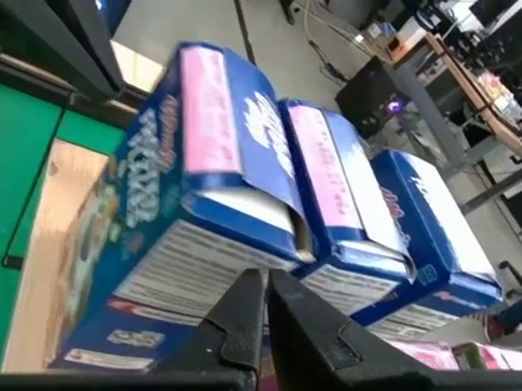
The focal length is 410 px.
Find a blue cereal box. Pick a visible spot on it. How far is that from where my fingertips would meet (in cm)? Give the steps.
Where the fingertips would meet: at (273, 291), depth ≈ 10.9 cm
Blue cereal box: at (363, 265), depth ≈ 12.1 cm
Forward = object depth - fingertip depth = 12.1 - 10.9 = 1.2 cm
Right of the fingertips ≈ 2.8 cm
Down from the fingertips ≈ -0.5 cm
Total distance = √(forward² + right² + down²) = √(1.2² + 2.8² + (-0.5)²) = 3.1 cm
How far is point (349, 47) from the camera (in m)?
4.716
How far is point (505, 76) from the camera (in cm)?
332.5
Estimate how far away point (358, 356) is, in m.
0.062
